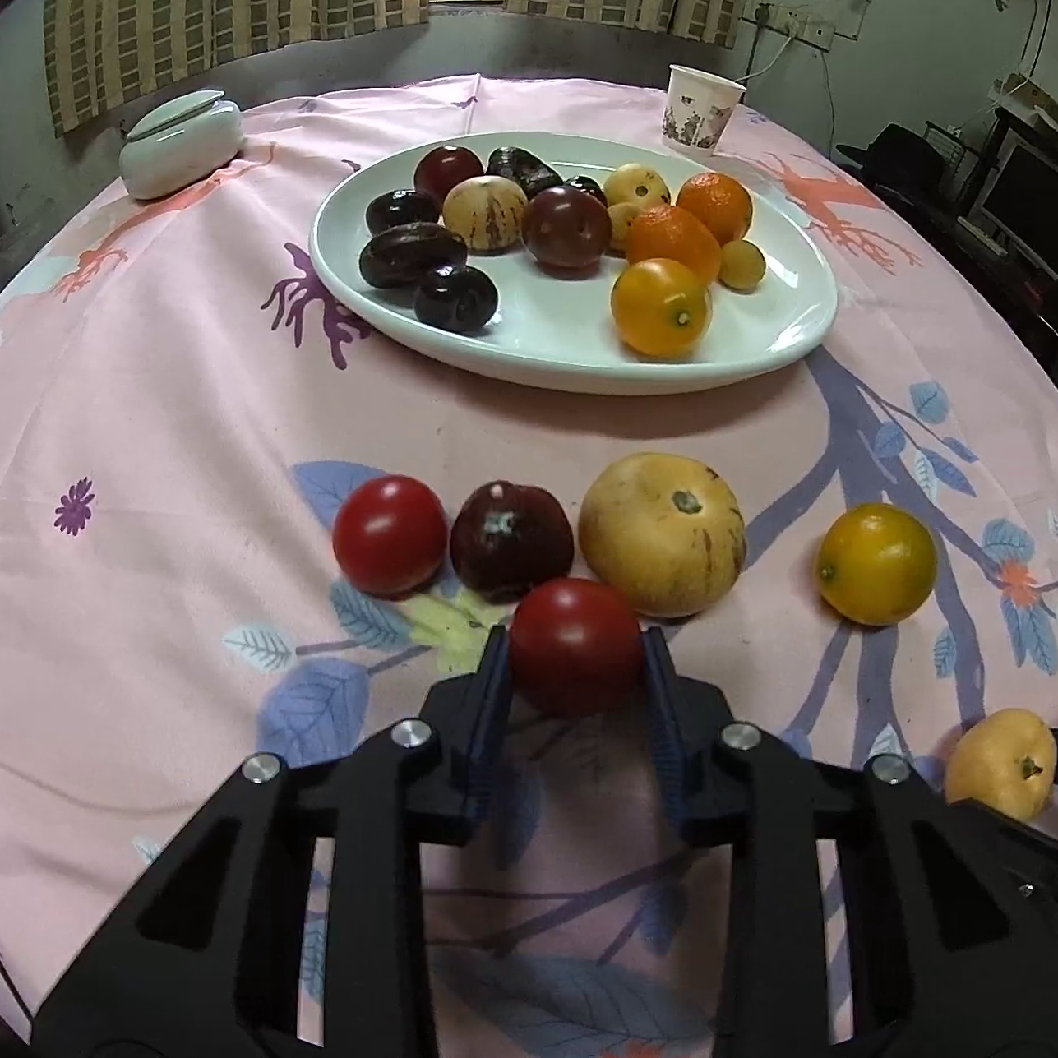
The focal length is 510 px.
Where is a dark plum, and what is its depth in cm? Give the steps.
Pixel: (510, 542)
Edges: (453, 566), (563, 510)
Size in pixels = √((563 − 453)² + (566 − 510)²) = 123 px
Physical size ≈ 3.1 cm
Depth = focal length × physical size ÷ size in pixels = 510 × 3.1 ÷ 123 = 12.9 cm
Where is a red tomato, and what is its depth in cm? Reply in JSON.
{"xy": [575, 644], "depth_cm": 10.5}
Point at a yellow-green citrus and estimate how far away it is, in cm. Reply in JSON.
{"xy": [876, 563], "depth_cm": 12.6}
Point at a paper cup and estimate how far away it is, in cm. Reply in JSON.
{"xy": [702, 109], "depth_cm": 33.2}
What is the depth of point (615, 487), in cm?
12.9
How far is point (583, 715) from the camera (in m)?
0.112
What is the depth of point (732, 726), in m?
0.079
